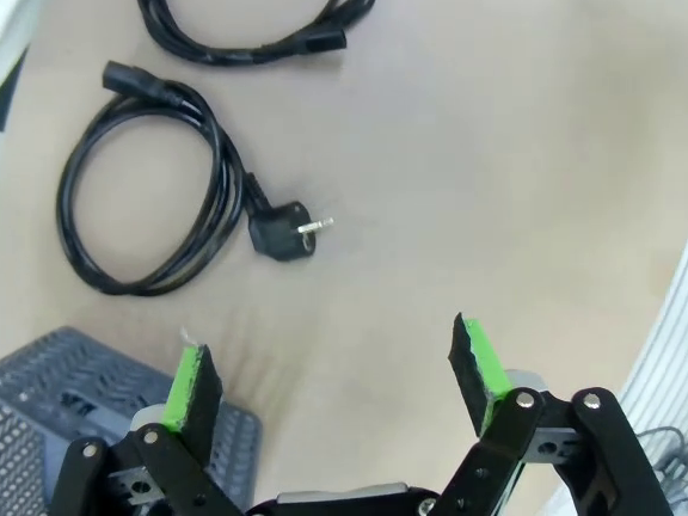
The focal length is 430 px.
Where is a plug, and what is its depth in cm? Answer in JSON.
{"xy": [283, 232], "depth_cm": 27.1}
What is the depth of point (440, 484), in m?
0.345
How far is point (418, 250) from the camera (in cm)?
30.4
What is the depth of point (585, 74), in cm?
28.2
